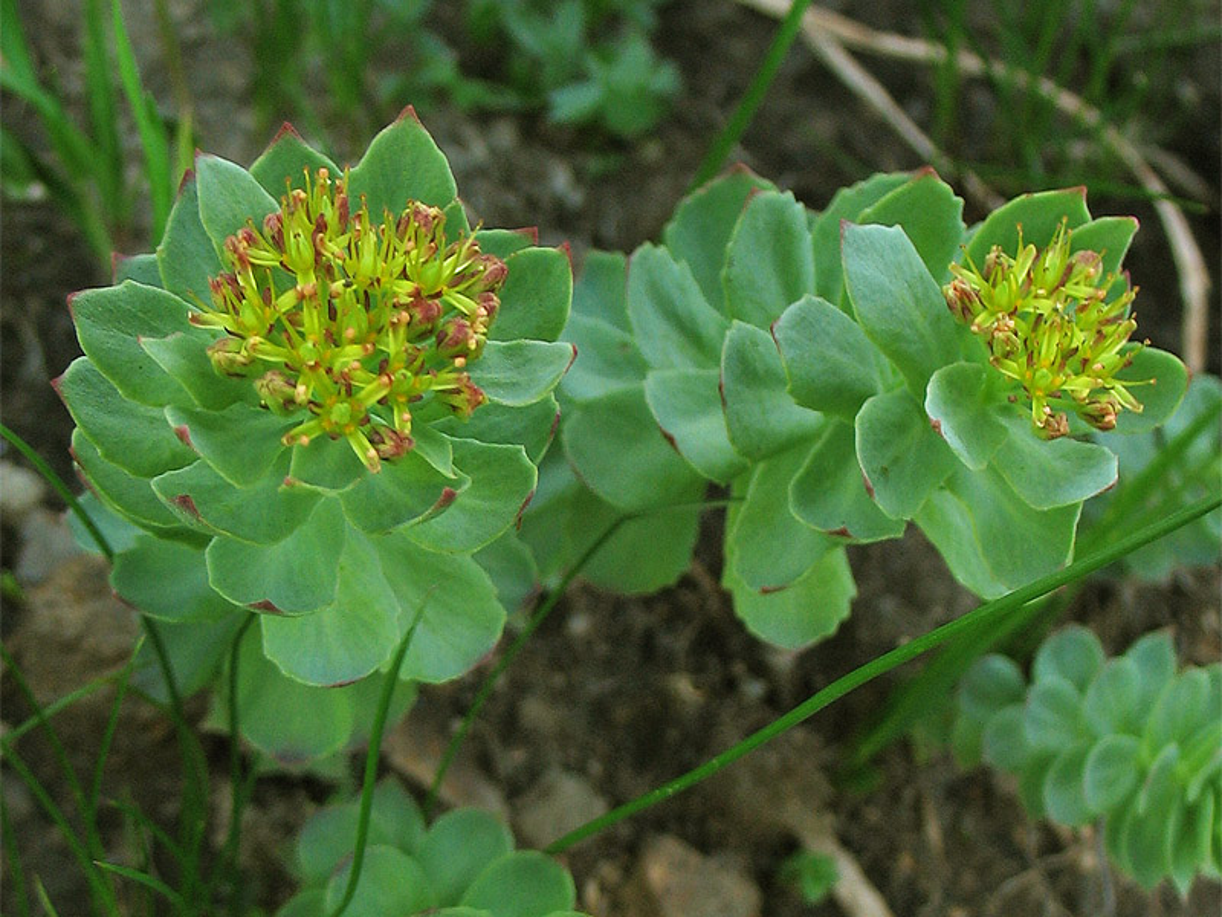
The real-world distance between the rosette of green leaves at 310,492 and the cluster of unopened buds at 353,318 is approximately 2.4 centimetres.
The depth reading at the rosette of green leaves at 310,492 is 22.5 centimetres.
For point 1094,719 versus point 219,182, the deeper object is point 1094,719.
